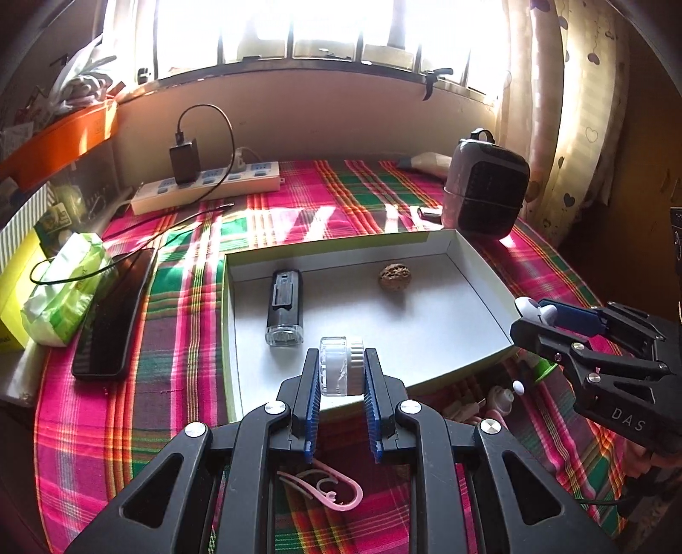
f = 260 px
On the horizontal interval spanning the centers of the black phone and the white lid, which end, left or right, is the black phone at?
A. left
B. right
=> A
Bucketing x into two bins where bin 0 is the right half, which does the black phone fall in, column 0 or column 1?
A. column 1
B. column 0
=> A
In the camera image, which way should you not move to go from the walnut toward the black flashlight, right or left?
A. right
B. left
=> A
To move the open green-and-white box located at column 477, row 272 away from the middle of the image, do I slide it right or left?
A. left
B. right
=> B
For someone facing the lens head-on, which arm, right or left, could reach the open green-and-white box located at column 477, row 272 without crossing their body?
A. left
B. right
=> A
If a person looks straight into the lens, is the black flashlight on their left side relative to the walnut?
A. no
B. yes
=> A
